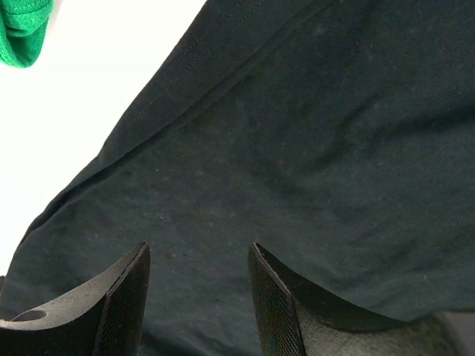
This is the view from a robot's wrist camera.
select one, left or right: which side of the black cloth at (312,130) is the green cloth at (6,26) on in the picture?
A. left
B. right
A

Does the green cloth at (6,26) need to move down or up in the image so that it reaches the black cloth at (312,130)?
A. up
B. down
B

